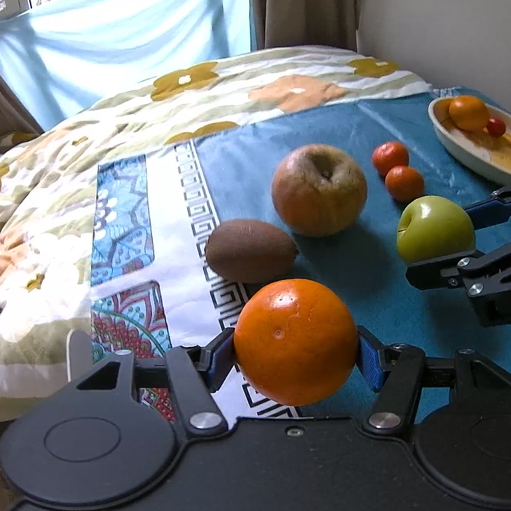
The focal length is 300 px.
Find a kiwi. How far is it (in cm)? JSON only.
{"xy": [250, 251], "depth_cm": 20.2}
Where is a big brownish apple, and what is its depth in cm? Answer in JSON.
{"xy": [319, 189], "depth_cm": 20.0}
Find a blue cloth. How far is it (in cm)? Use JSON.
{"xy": [78, 49], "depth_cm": 86.3}
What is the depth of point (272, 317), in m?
0.12
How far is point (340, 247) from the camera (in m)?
0.24
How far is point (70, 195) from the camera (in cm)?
62.1
